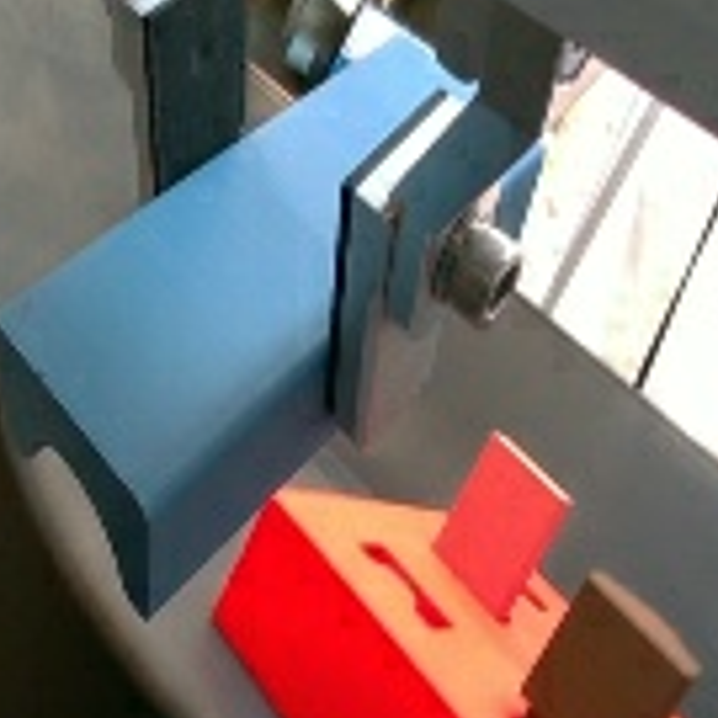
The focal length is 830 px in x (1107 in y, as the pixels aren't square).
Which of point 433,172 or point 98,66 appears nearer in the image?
point 433,172

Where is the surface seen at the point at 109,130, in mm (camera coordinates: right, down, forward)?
(-157, -108, 515)

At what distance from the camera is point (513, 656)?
1.168ft

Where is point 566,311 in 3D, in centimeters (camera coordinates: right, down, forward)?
(16.1, -2.7, 69.0)

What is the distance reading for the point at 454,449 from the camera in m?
0.594

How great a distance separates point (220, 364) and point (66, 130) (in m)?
0.400

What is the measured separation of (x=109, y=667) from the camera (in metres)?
0.170

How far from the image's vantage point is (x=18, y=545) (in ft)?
0.601

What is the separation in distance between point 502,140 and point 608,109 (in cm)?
62.5

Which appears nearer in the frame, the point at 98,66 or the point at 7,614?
the point at 7,614

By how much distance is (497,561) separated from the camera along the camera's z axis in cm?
38.3

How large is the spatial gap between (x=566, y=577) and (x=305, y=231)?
0.456 m

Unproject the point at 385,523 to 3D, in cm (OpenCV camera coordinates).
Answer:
(1.2, 5.7, 38.5)

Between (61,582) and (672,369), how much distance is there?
1.834 ft

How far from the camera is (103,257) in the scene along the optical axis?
0.430ft

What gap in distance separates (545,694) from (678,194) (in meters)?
0.457

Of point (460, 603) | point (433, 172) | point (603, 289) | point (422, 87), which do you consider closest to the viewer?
point (433, 172)

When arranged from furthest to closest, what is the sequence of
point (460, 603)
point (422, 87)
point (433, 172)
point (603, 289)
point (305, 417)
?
point (603, 289) → point (460, 603) → point (422, 87) → point (305, 417) → point (433, 172)

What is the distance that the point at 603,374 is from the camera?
0.577 meters

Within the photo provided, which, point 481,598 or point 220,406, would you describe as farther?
point 481,598

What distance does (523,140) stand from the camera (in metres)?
0.111

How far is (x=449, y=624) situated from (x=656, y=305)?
0.391 m

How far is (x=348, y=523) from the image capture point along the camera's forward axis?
35.1cm
